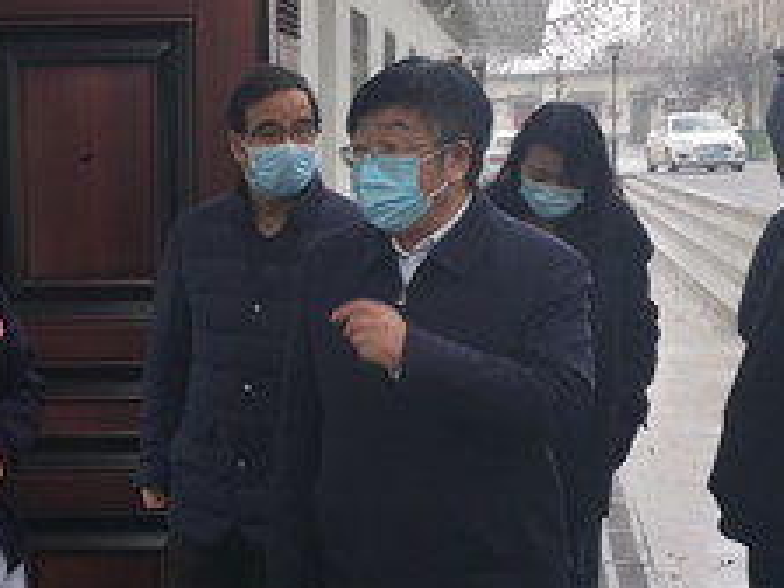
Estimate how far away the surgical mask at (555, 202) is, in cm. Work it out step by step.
Edge pixels: (520, 188), (584, 200)
Actual size: about 14.7 cm
Size in the image = sqrt((584 - 520)^2 + (200 - 188)^2) = 65 px
Focal length: about 1640 px
Distance = focal length * actual size / size in the image = 1640 * 14.7 / 65 = 370.9 cm
